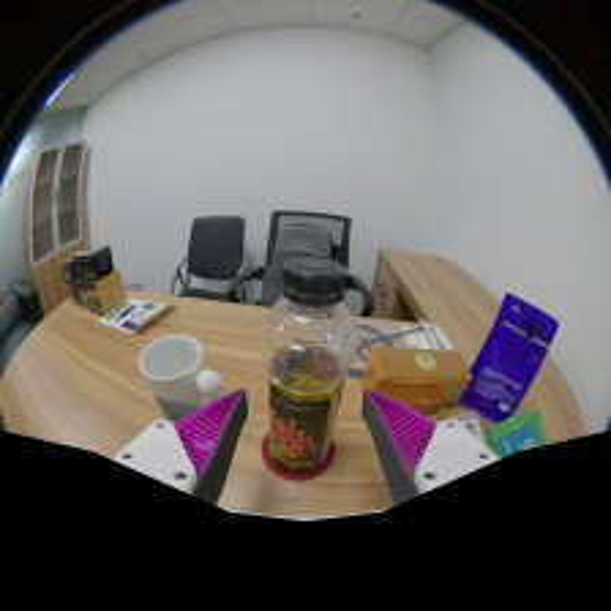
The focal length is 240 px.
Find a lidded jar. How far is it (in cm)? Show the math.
Location: (306, 372)
Opposite edges: (268, 362), (350, 362)
Apparent size = 350 - 268 = 82 px
Real size ~ 5.3 cm
Depth = focal length * real size / apparent size = 240 * 5.3 / 82 = 15.5 cm
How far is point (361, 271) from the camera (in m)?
1.654
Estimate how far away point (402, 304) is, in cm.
88.0
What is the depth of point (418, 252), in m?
1.546
